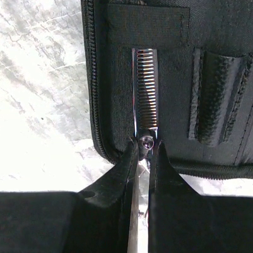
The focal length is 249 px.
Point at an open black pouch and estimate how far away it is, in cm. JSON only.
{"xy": [234, 18], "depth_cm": 11.1}
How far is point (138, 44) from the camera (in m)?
0.120
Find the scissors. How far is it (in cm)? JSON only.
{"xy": [146, 87], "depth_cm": 13.3}
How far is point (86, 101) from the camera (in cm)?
14.3
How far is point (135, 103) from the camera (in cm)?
13.7
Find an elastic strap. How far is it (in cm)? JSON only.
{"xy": [148, 25], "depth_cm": 11.5}
